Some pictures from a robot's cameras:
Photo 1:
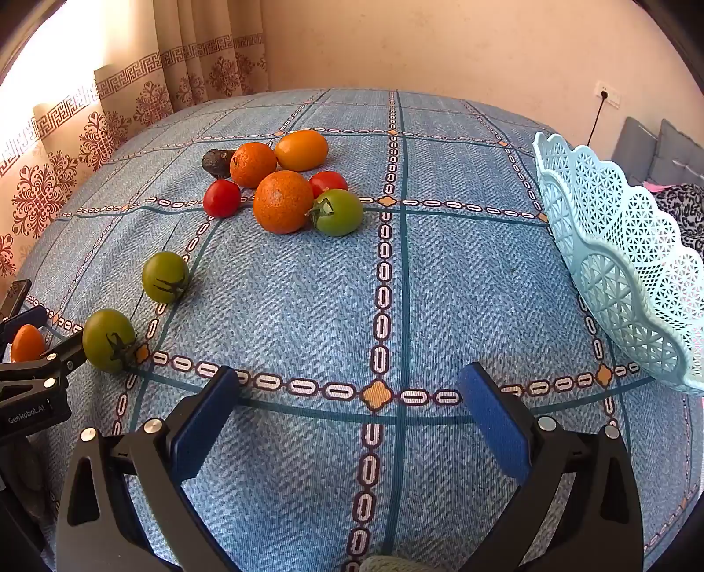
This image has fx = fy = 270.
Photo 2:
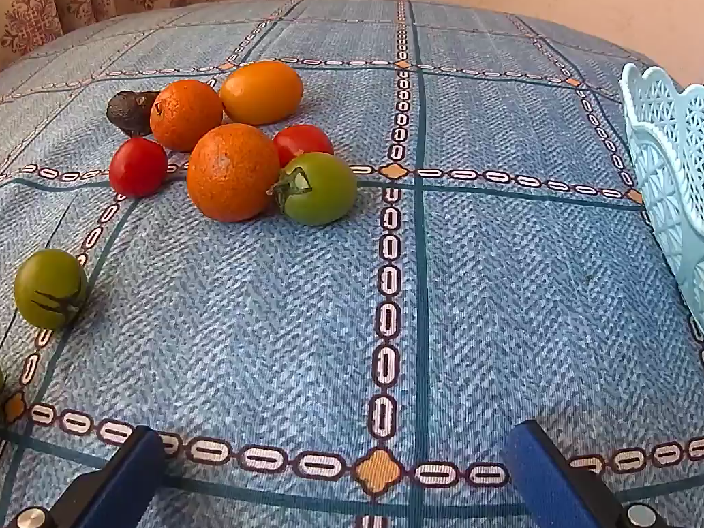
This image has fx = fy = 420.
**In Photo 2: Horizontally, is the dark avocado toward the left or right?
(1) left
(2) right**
(1)

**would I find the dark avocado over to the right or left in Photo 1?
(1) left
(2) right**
(1)

